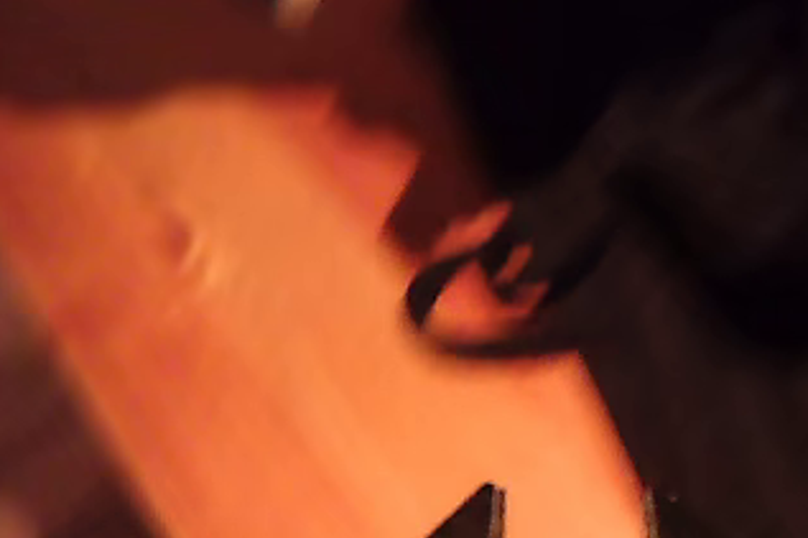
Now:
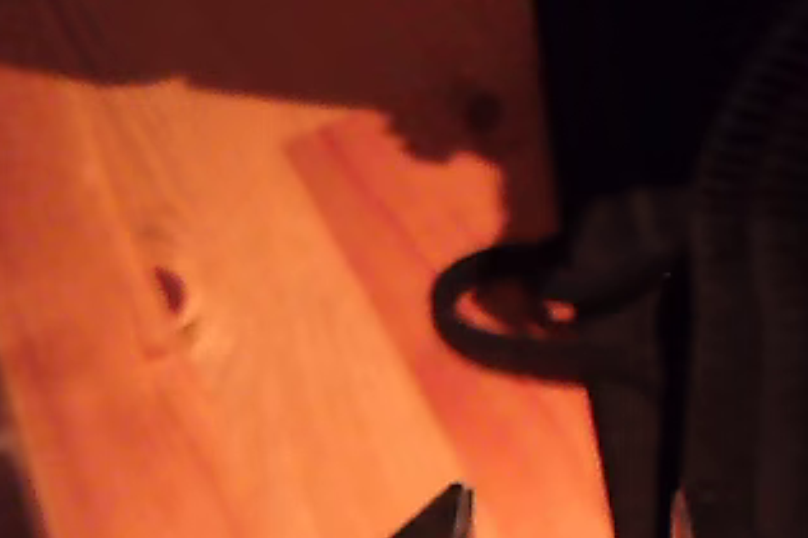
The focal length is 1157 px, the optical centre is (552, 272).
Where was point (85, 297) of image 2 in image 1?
[110, 261]
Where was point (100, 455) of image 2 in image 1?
[149, 387]
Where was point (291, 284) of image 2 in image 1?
[283, 209]
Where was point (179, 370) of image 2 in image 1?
[201, 303]
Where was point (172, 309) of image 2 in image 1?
[185, 254]
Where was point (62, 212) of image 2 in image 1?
[76, 195]
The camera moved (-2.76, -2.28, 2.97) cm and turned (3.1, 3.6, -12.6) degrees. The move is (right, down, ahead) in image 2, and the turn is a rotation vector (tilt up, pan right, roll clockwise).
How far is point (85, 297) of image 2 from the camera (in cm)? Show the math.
Match in image 1: (110, 261)
Lens distortion: small
With the camera's turn undone = (110, 261) rotated by (-3.1, -3.6, 12.6) degrees = (32, 217)
Disparity in y = 217 - 297 = -80 px
Pixels from centre = 217 - 272 = -55 px
Depth = (focal length · move down - pixels from centre · move ahead) / disparity = (1157 · (-2.28) - (-55) · 2.97) / (-80) = (-2637.96 - (-163.35)) / (-80) = -2474.61 / (-80) = 30.9 cm
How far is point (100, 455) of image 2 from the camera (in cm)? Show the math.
Match in image 1: (149, 387)
Lens distortion: small
With the camera's turn undone = (149, 387) rotated by (-3.1, -3.6, 12.6) degrees = (41, 352)
Disparity in y = 352 - 455 = -103 px
Pixels from centre = 352 - 272 = 80 px
Depth = (focal length · move down - pixels from centre · move ahead) / disparity = (1157 · (-2.28) - 80 · 2.97) / (-103) = (-2637.96 - 237.6) / (-103) = -2875.56 / (-103) = 27.9 cm
